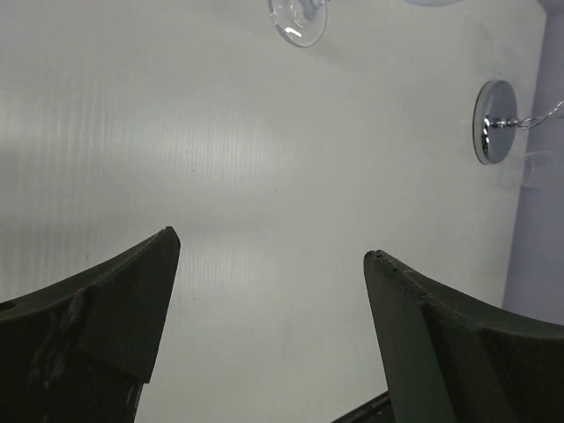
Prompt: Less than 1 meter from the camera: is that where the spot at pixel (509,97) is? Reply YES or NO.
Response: YES.

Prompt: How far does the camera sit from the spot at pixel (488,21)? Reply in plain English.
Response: The image puts the spot at pixel (488,21) at a depth of 0.567 meters.

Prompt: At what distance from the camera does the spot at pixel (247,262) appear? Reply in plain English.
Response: The distance from the camera to the spot at pixel (247,262) is 0.318 meters.

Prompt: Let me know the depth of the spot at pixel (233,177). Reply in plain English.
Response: The range from the camera to the spot at pixel (233,177) is 0.298 meters.

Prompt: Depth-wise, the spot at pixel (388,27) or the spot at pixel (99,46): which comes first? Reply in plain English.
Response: Of the spot at pixel (388,27) and the spot at pixel (99,46), nearest the camera position is the spot at pixel (99,46).

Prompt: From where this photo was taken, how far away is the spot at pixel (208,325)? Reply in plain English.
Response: The spot at pixel (208,325) has a depth from the camera of 0.301 meters.

